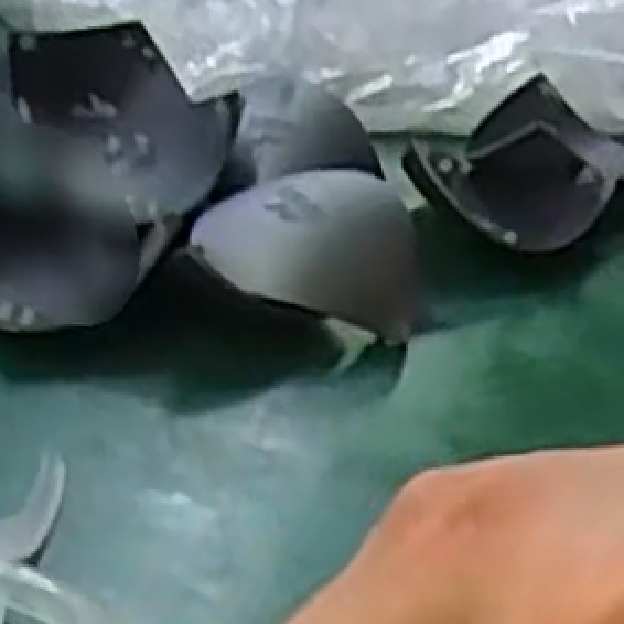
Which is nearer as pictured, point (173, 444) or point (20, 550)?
point (20, 550)

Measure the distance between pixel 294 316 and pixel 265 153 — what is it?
0.07 m

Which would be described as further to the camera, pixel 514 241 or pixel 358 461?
pixel 514 241

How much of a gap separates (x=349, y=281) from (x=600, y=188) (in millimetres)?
92

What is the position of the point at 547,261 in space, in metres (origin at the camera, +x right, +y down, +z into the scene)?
(0.067, -0.014, 0.440)

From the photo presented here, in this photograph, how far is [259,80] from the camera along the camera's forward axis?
1.480 feet

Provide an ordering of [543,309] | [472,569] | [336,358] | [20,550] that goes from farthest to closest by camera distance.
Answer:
[543,309]
[336,358]
[20,550]
[472,569]

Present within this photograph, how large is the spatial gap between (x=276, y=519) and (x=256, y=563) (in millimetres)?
15

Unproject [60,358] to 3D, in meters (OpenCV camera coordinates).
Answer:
(-0.061, 0.011, 0.366)

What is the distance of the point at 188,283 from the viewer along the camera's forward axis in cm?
37.2

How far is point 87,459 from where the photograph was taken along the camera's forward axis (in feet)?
1.10

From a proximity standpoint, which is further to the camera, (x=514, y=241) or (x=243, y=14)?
(x=243, y=14)

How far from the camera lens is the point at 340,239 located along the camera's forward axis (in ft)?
1.30

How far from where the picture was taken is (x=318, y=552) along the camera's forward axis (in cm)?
32.2

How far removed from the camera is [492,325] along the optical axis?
415 mm

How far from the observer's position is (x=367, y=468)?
35.2 cm

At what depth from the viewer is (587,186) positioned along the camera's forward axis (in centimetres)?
44.7

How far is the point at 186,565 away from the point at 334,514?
0.04m

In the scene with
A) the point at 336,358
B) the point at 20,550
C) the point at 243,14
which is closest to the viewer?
the point at 20,550

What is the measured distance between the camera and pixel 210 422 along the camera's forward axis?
35.8 cm

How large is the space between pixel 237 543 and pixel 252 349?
0.07 metres

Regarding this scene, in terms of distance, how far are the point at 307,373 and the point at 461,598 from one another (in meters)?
0.18

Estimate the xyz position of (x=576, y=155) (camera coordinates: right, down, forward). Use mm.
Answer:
(78, -46, 458)
